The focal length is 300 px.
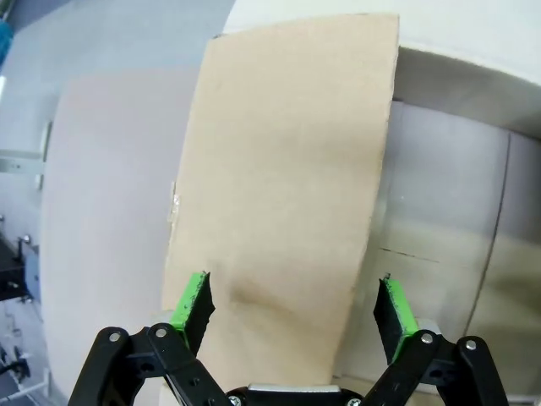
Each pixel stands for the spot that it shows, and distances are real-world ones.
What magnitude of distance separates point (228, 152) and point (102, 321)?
33.7 cm

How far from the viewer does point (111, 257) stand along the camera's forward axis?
34.1cm

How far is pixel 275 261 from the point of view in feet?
0.474

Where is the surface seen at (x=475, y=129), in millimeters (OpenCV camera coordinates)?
(168, -75, 212)

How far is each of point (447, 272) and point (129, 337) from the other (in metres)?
0.235

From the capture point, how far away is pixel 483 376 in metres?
0.070

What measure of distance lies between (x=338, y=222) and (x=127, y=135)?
0.300 meters

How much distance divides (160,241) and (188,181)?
16.3 centimetres

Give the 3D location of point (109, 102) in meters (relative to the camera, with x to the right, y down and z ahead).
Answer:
(-0.217, -0.151, 0.336)

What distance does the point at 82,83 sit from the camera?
1.181 ft

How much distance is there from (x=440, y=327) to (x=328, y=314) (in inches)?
6.31

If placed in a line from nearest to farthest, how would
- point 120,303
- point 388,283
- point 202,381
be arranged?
point 202,381 → point 388,283 → point 120,303

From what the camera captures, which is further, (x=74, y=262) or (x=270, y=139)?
(x=74, y=262)

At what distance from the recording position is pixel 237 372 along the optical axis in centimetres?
15.5

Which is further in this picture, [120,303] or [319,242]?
[120,303]

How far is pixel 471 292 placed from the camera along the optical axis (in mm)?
218

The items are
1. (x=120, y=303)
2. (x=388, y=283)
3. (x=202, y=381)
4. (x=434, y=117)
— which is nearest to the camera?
(x=202, y=381)

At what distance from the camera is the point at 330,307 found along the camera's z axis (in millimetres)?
131

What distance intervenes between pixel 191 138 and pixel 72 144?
314 millimetres

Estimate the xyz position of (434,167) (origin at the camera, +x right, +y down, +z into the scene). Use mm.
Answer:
(130, -43, 226)

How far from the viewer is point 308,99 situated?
137mm

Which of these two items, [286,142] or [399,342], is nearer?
[399,342]

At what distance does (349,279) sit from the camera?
127 millimetres
